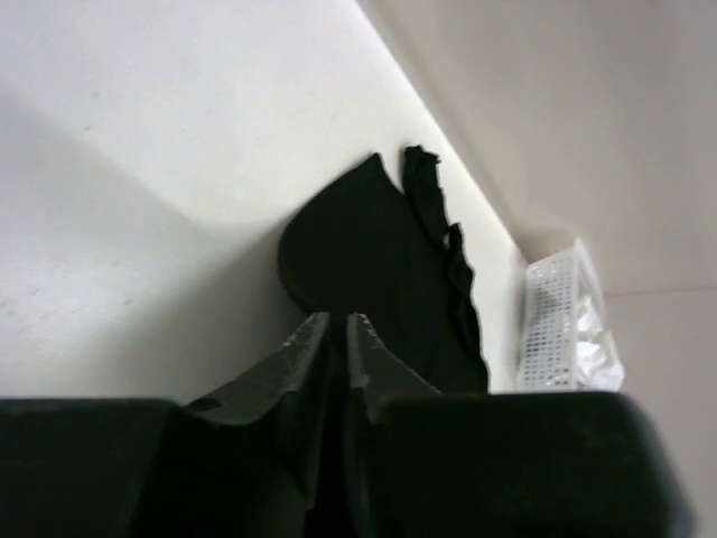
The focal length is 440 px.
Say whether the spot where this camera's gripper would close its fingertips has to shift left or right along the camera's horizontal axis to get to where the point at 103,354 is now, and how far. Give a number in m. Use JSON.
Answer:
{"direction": "left", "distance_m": 0.145}

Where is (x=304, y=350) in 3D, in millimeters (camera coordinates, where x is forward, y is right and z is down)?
(108, -11, 19)

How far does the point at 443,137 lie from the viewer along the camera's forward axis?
657 millimetres

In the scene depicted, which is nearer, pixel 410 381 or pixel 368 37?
pixel 410 381

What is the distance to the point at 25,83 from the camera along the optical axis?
24.8 cm

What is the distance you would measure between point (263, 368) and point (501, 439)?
0.234 feet

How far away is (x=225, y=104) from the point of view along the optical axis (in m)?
0.355

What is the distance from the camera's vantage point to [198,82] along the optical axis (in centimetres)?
33.7

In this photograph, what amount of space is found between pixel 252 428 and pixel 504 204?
0.824 m

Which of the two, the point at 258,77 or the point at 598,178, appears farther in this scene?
the point at 598,178

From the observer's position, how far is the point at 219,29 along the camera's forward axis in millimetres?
357

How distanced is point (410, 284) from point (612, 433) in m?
0.503

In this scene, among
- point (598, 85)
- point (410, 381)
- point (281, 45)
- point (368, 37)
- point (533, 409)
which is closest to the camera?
point (533, 409)

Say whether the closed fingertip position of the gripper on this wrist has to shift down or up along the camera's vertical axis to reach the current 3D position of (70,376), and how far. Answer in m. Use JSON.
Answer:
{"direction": "down", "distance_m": 0.041}

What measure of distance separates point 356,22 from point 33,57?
370 mm

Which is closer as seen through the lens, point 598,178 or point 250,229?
point 250,229

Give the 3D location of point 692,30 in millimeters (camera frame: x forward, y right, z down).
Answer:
(487, 385, -274)

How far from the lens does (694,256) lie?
0.791 m

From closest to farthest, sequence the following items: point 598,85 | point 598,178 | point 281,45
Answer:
point 281,45 < point 598,85 < point 598,178

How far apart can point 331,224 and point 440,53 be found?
1.076ft

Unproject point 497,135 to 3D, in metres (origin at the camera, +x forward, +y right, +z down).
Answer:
(0.678, 0.230, -0.218)

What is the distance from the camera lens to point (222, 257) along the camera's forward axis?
33.6 cm

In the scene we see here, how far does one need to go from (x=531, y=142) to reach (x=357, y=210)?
369 mm

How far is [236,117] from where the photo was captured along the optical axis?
36.3 cm

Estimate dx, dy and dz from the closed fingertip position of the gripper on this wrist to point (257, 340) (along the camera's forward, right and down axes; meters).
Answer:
(0.202, -0.070, 0.036)

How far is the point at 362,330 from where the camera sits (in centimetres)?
12.3

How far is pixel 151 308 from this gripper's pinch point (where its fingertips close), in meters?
0.189
